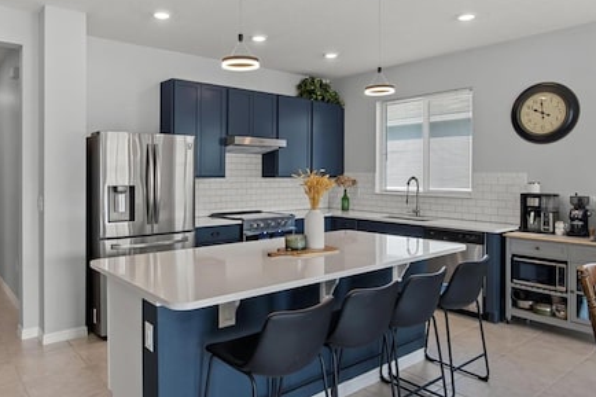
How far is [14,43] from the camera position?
3.58 metres

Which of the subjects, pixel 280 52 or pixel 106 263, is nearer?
pixel 106 263

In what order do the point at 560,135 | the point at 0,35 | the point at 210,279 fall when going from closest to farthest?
the point at 210,279, the point at 0,35, the point at 560,135

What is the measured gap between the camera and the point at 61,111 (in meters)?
3.67

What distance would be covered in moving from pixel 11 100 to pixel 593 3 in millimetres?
5386

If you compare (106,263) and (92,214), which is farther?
(92,214)

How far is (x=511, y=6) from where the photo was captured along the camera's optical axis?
152 inches

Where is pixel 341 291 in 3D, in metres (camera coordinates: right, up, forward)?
(0.27, -0.60, 3.08)

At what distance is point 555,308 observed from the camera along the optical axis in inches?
170

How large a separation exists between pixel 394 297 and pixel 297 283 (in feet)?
1.95

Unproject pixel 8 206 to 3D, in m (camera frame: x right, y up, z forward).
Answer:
(-3.20, -0.09, 4.96)

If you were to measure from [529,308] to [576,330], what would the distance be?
0.38 m

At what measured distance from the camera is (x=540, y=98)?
4.71m

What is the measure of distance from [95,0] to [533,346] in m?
4.41

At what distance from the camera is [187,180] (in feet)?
14.1

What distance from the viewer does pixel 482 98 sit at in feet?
16.8

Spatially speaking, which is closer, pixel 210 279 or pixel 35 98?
pixel 210 279

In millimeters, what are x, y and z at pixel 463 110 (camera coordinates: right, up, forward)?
(1818, 980, 5379)

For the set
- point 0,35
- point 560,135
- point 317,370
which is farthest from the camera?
point 560,135

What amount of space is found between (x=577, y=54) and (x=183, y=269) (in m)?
4.09

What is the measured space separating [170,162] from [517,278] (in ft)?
10.9

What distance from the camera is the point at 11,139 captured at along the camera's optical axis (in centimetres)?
462

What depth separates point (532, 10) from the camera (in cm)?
398
